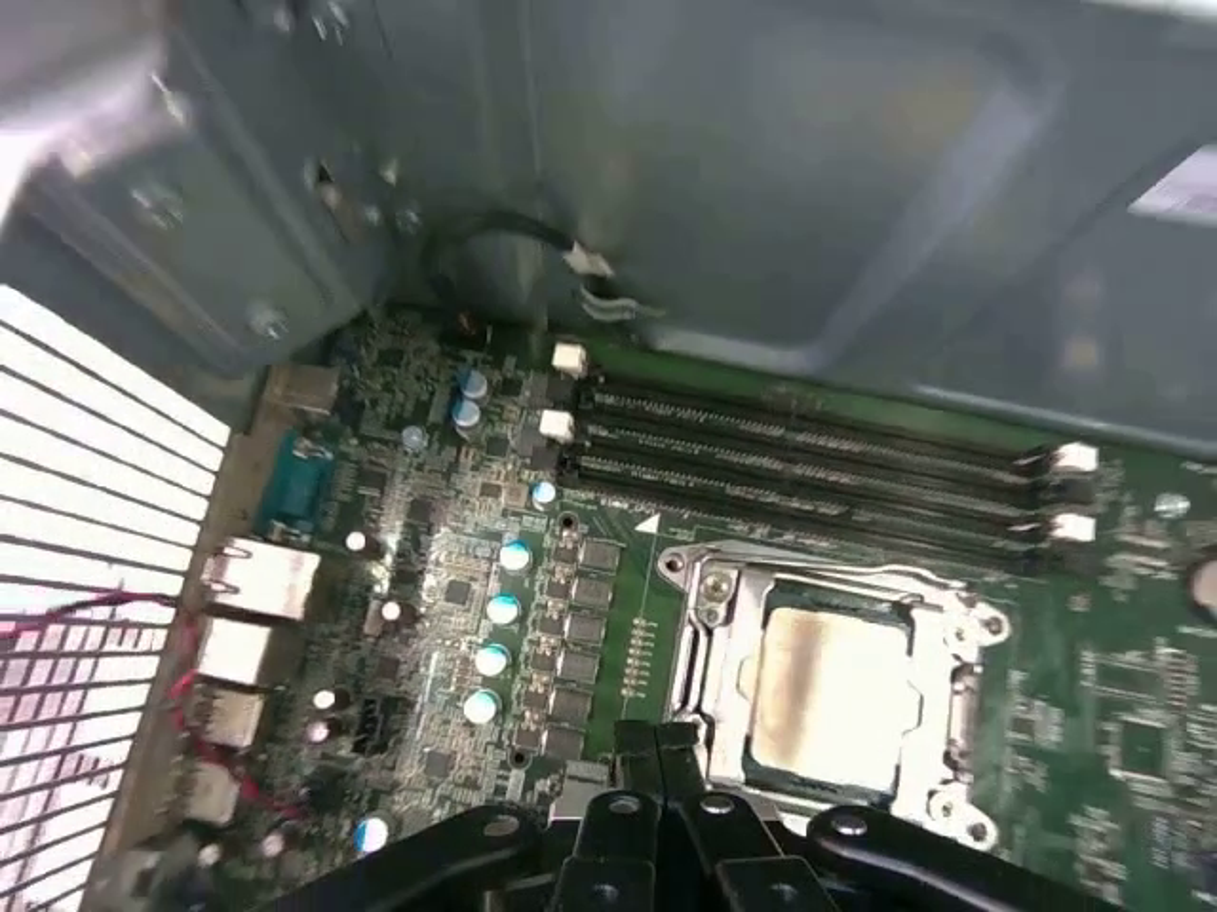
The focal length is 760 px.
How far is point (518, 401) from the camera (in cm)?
22.8
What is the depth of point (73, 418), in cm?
13.2
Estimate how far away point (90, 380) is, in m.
0.134
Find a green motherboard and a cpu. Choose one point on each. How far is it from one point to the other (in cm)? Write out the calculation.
Green motherboard: at (1122, 741), depth ≈ 21.0 cm
Cpu: at (822, 688), depth ≈ 20.3 cm
Offset in the image plane ≈ 8.9 cm
Depth offset = 21.0 - 20.3 = 0.7 cm
Straight-line distance = √(offset in the image plane² + depth offset²) = √(8.9² + 0.7²) = 8.9 cm
